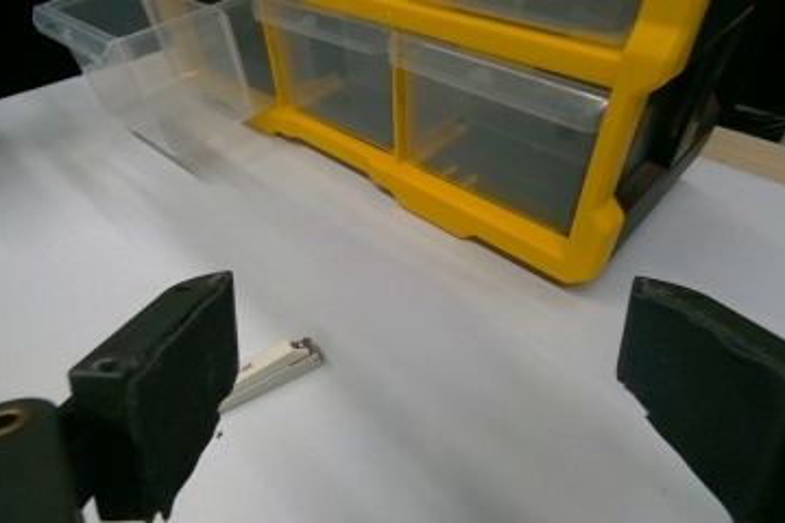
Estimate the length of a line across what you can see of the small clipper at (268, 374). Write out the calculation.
Actual size: about 1.6 cm
Opposite edges: (259, 355), (274, 387)
Size in the image = sqrt((274 - 259)^2 + (387 - 355)^2) = 35 px
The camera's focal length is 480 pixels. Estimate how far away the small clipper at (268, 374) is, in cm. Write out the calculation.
Distance from the camera = focal length * actual size / size in the image = 480 * 1.6 / 35 = 21.9 cm
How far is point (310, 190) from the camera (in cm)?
32.8
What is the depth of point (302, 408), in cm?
21.3
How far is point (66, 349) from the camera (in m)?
0.243
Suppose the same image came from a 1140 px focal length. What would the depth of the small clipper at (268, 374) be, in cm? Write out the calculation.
Distance from the camera = focal length * actual size / size in the image = 1140 * 1.6 / 35 = 52.1 cm
